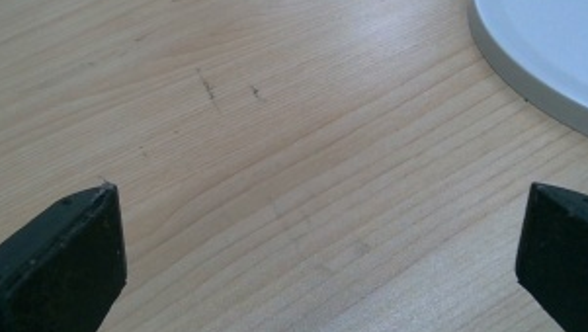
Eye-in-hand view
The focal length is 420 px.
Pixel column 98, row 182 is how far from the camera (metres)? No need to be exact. about 0.19 m
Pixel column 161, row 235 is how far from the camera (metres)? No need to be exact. about 0.17 m
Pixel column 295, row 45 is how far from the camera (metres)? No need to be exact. about 0.23 m
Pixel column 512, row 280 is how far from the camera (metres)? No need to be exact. about 0.14 m
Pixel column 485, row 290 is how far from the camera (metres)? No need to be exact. about 0.14 m
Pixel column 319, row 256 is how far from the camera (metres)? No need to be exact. about 0.16 m
